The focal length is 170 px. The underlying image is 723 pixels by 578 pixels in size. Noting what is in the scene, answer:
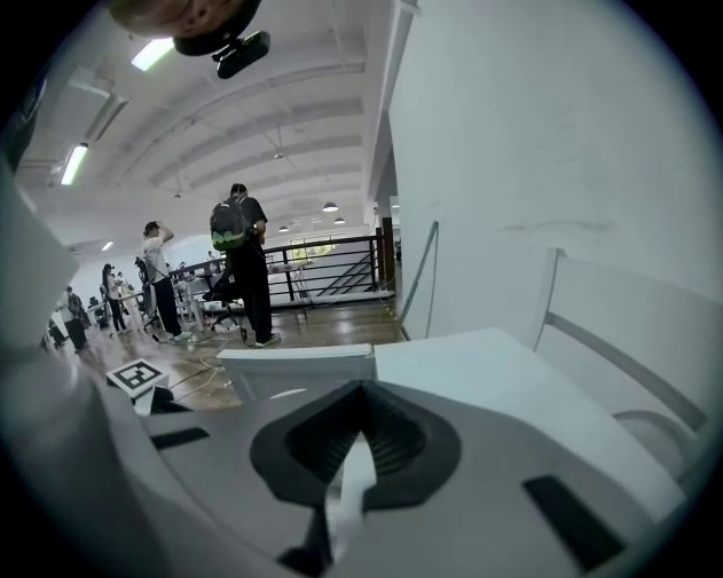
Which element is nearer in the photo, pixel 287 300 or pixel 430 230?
pixel 430 230

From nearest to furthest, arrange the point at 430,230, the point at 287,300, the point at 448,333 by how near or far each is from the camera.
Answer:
the point at 448,333
the point at 430,230
the point at 287,300

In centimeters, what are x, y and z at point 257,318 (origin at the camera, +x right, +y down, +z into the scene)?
(-103.0, 29.0, 155.8)

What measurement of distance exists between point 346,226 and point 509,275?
5.117 meters

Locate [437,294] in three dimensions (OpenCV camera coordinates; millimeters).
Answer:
(361, 27, 790)

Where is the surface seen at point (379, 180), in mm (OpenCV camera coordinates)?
(330, -1998, 2889)

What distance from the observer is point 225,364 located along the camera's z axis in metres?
0.304

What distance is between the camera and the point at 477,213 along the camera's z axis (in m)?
0.435

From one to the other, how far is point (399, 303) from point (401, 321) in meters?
1.458

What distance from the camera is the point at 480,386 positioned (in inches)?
7.13

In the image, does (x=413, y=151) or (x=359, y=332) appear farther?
(x=359, y=332)

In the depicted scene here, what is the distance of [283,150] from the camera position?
10.698 feet

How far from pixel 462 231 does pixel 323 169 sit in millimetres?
5165

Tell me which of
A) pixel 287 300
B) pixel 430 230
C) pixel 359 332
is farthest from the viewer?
pixel 287 300

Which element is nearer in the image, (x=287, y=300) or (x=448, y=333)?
(x=448, y=333)

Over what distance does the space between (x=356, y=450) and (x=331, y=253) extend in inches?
101.23

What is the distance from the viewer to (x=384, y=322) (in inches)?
72.91

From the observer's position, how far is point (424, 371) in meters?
0.227

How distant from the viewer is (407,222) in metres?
1.158

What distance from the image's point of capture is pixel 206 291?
205.9 cm

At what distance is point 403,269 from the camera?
138.2cm

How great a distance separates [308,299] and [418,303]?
6.471 feet

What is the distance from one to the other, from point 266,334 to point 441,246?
170.2cm
